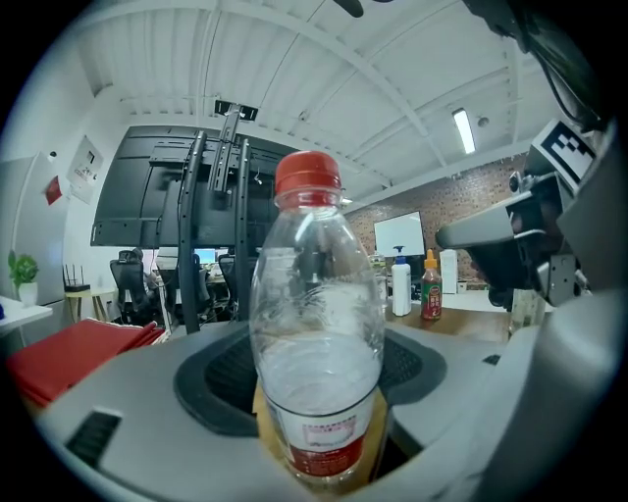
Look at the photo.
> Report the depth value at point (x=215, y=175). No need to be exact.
~0.6m
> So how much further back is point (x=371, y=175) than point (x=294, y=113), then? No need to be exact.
~1.7m
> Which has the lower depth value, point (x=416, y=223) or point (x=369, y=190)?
Point (x=416, y=223)
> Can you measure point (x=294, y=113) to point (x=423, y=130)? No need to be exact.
~2.1m
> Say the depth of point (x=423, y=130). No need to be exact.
~1.8m
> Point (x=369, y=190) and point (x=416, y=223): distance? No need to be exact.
~2.3m
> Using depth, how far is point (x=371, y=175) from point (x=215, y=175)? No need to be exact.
~3.8m
